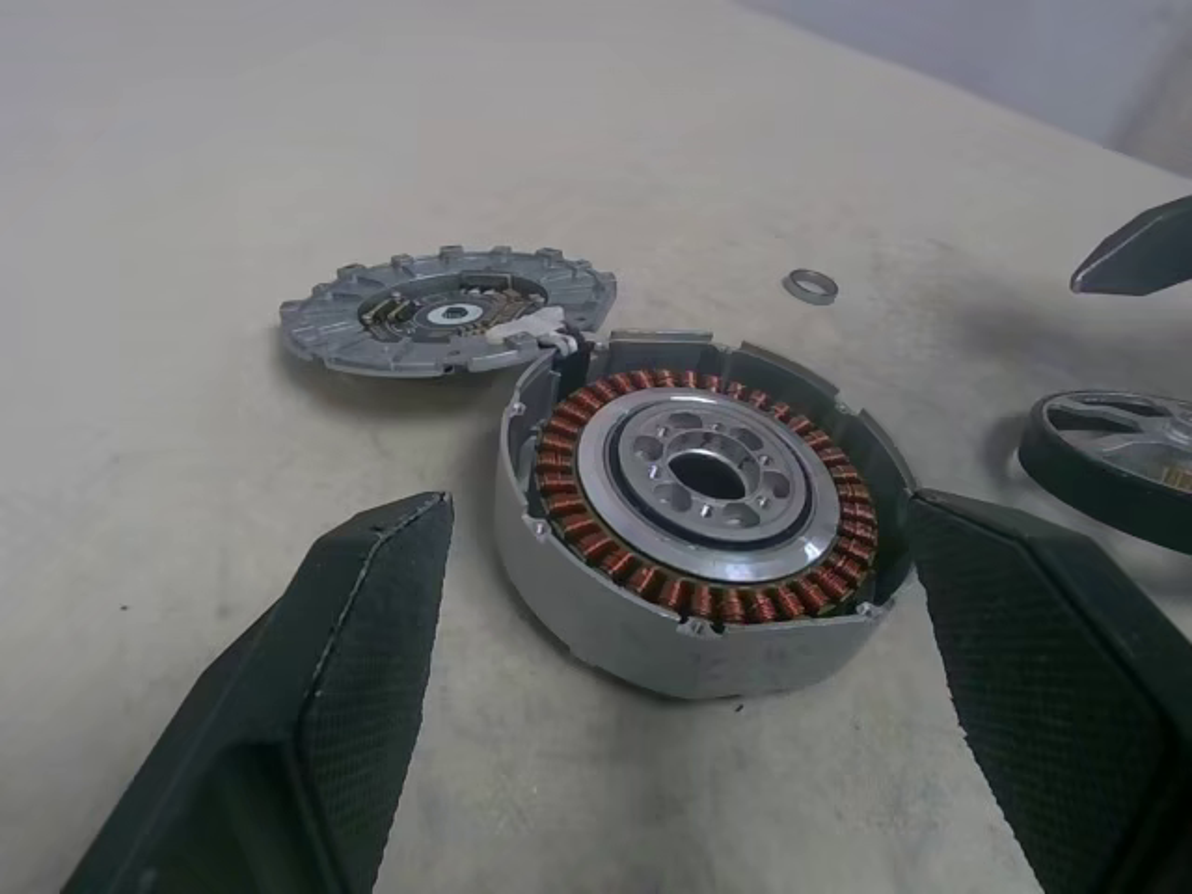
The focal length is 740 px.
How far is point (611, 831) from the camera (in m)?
0.10
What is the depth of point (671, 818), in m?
0.11
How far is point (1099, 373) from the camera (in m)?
0.23
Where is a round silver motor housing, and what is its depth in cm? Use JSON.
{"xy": [673, 656], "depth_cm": 11.2}
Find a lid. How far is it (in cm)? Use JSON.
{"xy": [477, 311], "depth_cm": 17.3}
